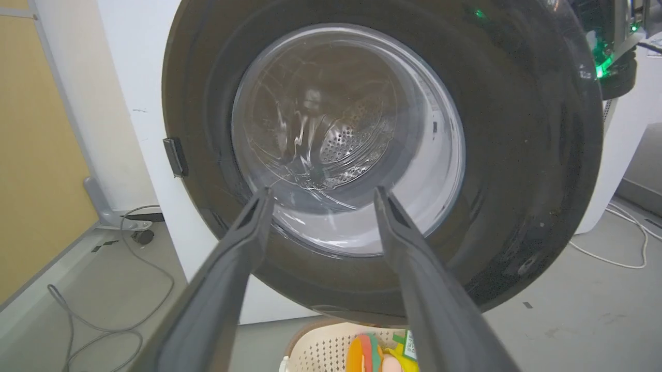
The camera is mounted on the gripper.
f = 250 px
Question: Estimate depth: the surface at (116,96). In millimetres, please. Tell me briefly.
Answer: Measured from the camera, the surface at (116,96) is 814 millimetres away.

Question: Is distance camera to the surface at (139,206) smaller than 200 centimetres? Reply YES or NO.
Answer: YES

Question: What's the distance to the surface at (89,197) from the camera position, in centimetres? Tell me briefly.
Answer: The z-distance from the camera to the surface at (89,197) is 89.2 centimetres.

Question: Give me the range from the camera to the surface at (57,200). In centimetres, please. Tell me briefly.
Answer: The camera is separated from the surface at (57,200) by 77.3 centimetres.

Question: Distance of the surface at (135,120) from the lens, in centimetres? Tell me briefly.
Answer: In this image, the depth of the surface at (135,120) is roughly 37.5 centimetres.

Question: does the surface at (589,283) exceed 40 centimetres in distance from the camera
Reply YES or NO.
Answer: YES

